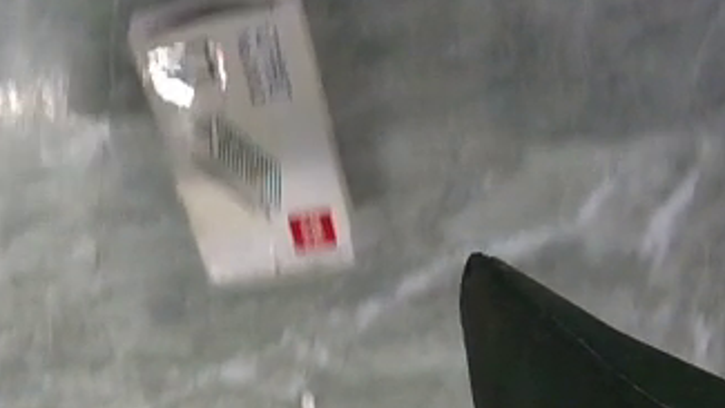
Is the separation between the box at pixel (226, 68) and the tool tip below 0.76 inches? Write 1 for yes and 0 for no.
0
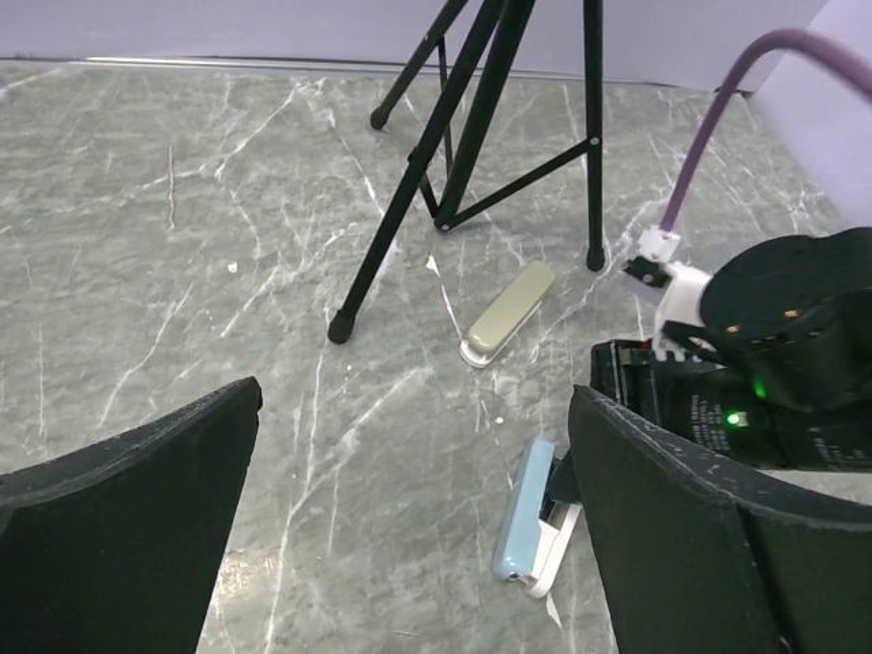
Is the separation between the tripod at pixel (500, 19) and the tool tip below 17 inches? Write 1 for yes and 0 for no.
1
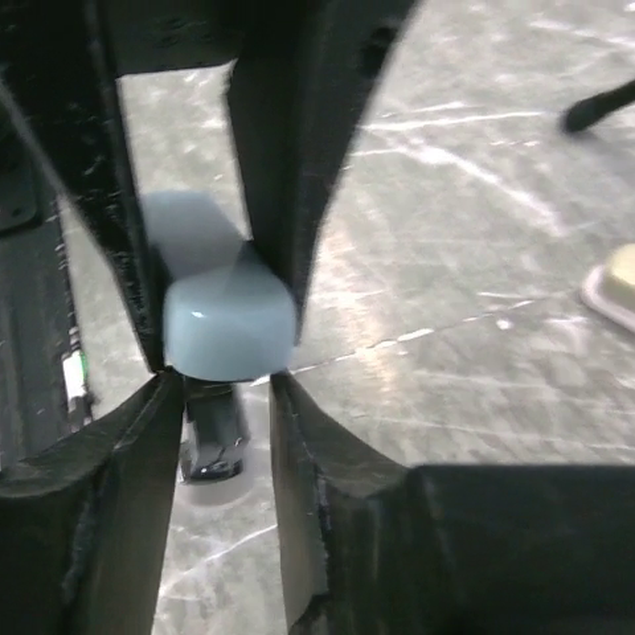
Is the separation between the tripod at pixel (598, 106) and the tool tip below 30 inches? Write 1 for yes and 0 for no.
1
